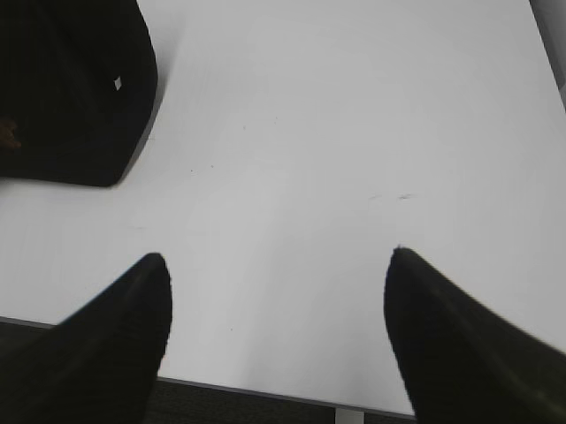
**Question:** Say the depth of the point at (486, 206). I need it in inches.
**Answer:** 15.3 inches

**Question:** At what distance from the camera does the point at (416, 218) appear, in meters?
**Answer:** 0.379 meters

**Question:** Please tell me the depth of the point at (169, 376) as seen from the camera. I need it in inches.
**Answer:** 12.0 inches

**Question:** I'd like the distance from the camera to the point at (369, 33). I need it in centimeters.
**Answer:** 50.6 centimeters

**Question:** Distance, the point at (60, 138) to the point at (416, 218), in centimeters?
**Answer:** 30.2 centimeters

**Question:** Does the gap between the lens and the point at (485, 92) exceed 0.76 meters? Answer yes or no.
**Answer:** No

